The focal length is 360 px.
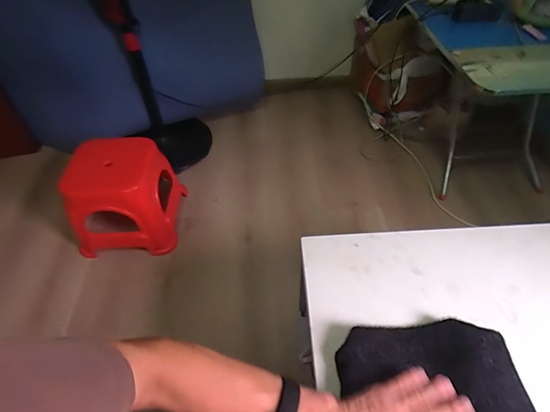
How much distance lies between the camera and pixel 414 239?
63.7 centimetres

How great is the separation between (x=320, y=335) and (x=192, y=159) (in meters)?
1.057

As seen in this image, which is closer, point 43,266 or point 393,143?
point 43,266

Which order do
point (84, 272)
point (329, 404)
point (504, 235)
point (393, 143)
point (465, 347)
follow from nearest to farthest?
point (329, 404)
point (465, 347)
point (504, 235)
point (84, 272)
point (393, 143)

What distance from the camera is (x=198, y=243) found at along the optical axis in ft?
3.751

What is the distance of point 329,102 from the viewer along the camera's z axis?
1.529 metres

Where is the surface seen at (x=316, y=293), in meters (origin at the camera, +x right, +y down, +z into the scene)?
(0.068, 0.144, 0.586)

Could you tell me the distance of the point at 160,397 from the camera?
35.3 centimetres

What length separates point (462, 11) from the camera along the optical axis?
3.469 feet

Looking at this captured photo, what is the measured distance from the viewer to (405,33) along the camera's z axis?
1260 millimetres

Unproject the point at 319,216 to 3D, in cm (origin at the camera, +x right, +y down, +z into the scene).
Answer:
(16.2, 3.9, 129.4)

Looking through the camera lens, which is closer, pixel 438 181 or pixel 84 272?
pixel 84 272

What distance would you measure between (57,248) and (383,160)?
117.7 cm

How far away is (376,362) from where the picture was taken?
484 millimetres

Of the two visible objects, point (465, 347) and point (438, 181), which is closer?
point (465, 347)

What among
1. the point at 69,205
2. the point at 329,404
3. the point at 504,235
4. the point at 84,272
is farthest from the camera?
the point at 84,272

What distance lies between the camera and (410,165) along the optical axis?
53.14 inches

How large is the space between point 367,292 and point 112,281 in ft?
2.739

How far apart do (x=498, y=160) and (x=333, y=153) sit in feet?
1.960

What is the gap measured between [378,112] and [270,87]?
462 millimetres

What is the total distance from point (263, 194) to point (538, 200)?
1000 mm

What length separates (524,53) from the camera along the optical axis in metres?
0.917

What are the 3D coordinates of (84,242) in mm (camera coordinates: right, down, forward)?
(-577, 110, 1085)
